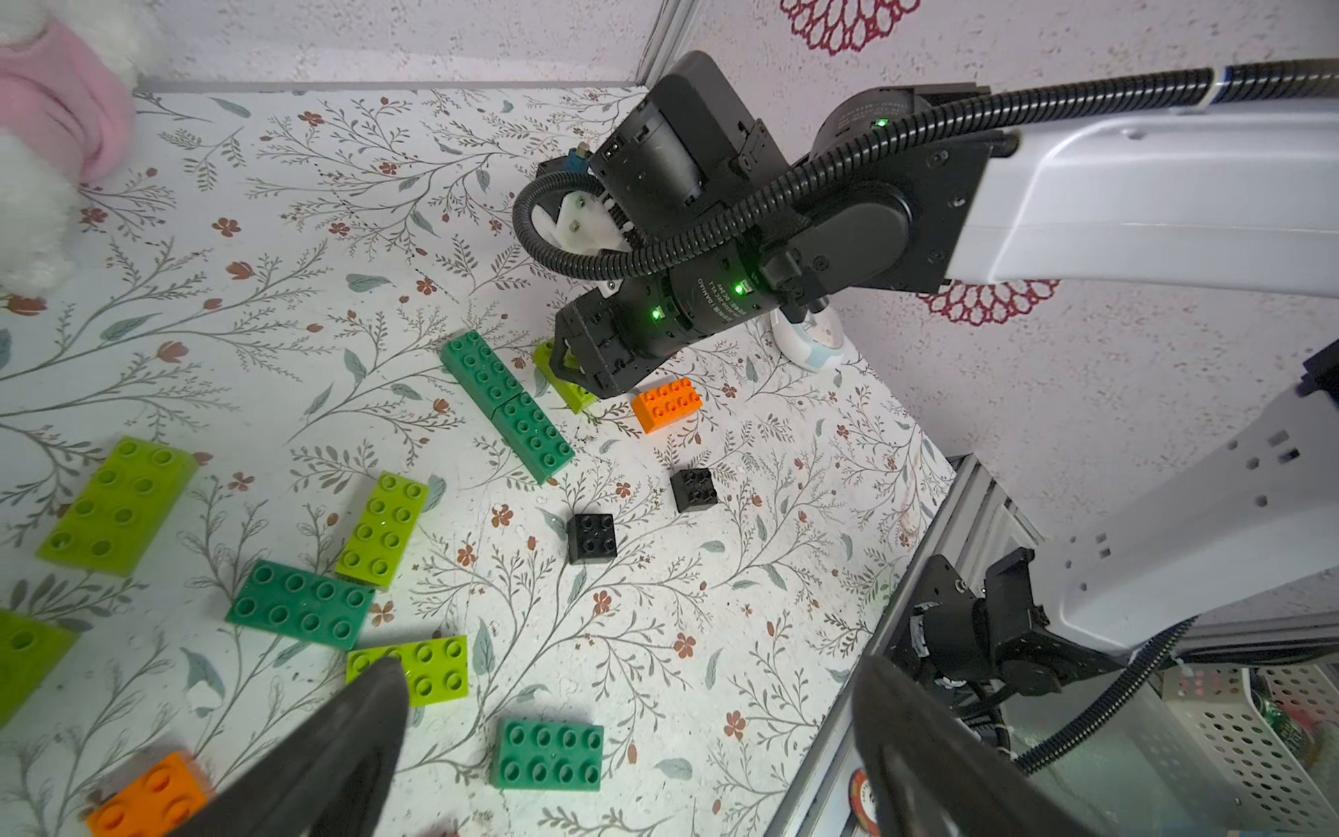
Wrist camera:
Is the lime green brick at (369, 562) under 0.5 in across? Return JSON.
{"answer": false}
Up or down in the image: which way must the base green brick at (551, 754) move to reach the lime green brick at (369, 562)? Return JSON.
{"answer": "up"}
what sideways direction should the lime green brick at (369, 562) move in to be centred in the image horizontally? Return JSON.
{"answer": "right"}
